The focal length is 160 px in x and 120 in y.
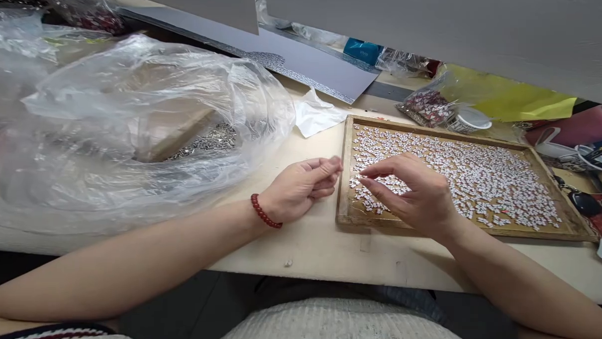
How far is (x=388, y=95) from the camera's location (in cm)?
38.6

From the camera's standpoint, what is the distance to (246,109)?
0.193 m

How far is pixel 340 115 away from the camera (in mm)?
329

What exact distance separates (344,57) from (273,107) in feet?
1.451

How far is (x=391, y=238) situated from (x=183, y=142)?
0.369 metres

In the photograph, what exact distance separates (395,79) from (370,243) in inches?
22.65

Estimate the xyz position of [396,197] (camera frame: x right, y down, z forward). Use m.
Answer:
(0.098, 0.039, 0.147)

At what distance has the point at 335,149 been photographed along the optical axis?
300 mm

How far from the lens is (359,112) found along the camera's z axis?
34.3 cm

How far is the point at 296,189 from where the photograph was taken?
0.178m

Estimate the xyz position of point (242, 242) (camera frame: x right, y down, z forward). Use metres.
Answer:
(-0.062, 0.108, 0.194)

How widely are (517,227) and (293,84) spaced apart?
1.949 ft

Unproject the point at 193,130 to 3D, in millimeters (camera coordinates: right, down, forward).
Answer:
(-162, -80, 279)

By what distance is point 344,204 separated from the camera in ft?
0.732

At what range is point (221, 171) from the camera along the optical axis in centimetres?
22.6

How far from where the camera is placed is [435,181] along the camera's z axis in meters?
0.120

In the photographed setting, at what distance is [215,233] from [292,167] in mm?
116

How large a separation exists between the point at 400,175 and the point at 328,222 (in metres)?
0.146
